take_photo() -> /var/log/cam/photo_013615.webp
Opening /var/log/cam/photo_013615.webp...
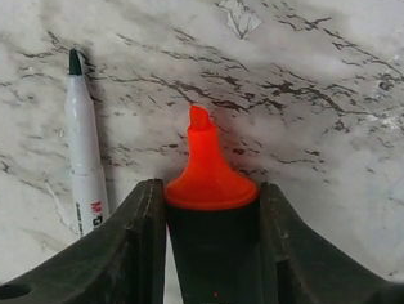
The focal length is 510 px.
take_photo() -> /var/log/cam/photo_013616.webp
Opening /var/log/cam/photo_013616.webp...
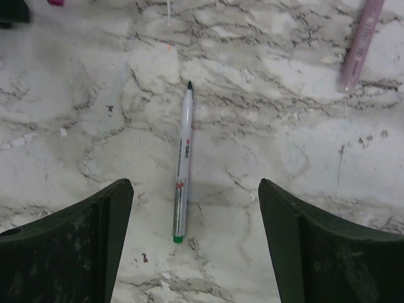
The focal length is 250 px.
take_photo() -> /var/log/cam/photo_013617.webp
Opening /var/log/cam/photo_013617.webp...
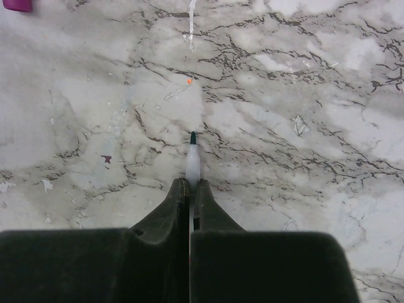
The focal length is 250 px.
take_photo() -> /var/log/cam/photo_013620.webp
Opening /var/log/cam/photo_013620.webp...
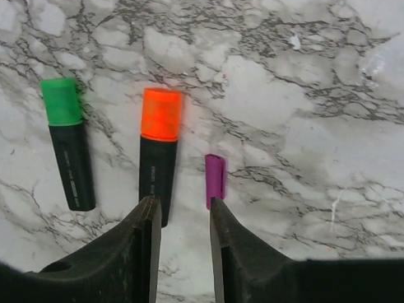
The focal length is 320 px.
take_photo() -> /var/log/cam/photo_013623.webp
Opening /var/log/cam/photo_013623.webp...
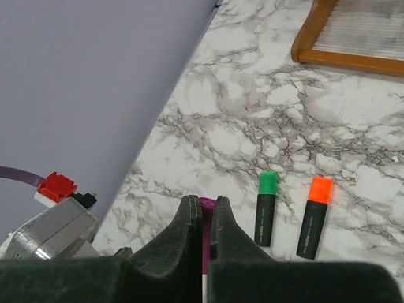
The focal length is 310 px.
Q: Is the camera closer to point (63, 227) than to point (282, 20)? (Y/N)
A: Y
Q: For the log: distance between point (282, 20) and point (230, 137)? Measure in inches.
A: ~9.7 inches
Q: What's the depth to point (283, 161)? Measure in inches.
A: ~18.2 inches
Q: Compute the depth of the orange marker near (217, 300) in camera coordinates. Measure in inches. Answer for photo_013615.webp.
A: ~6.0 inches
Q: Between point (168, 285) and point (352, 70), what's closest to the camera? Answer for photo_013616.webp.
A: Point (352, 70)
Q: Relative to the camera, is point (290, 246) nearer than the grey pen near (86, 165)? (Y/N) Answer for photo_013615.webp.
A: Y
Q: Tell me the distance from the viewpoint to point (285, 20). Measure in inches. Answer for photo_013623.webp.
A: ~22.7 inches
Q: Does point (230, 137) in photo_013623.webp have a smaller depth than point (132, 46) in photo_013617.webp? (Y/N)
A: N
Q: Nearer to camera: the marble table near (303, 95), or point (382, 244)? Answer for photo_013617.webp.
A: The marble table near (303, 95)
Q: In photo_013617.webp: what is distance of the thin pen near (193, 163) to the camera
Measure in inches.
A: ~5.7 inches
